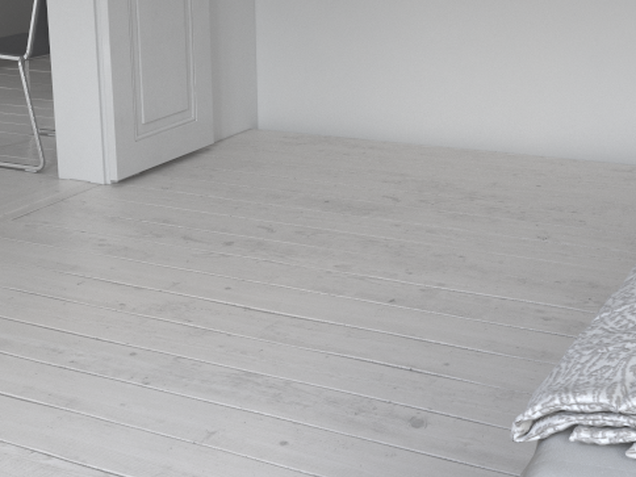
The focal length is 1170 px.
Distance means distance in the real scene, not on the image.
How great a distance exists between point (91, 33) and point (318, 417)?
84.0 inches

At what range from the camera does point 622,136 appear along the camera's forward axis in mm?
4487

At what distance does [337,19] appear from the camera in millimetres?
4889

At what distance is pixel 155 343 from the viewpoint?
2826 mm

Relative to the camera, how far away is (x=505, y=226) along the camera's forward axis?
3.71m

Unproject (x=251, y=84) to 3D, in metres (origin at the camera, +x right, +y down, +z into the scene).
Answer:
(-0.29, -0.68, 5.11)

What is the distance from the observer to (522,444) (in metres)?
2.34

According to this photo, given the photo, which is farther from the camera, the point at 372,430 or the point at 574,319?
the point at 574,319

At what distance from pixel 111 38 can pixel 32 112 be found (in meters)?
0.54

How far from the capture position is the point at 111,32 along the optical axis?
4.05 m

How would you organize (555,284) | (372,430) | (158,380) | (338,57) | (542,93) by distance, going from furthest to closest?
(338,57), (542,93), (555,284), (158,380), (372,430)

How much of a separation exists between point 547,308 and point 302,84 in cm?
228

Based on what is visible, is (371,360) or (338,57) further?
(338,57)

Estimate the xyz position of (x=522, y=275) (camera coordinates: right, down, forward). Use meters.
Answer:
(0.56, 0.10, 3.27)

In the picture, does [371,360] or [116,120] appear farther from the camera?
[116,120]

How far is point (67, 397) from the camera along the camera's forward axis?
8.33 ft

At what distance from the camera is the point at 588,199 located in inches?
158

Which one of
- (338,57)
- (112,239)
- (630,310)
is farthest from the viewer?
(338,57)

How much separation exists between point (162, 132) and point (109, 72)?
41 centimetres

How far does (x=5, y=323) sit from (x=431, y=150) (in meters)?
2.23

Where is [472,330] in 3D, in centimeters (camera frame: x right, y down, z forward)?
(37, 22, 290)

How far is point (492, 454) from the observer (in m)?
2.30

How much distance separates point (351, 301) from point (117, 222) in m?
1.05
